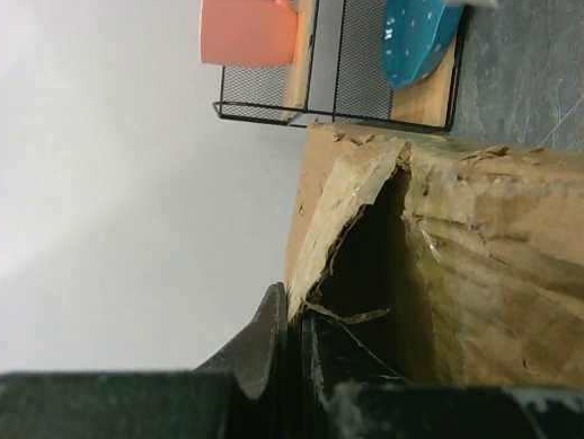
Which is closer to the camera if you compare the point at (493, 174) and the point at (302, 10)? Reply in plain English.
The point at (493, 174) is the nearer one.
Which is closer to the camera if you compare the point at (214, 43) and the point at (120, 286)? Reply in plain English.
The point at (214, 43) is the nearer one.
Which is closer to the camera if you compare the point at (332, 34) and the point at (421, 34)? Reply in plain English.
The point at (421, 34) is the nearer one.
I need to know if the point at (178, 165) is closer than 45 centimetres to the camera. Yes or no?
no
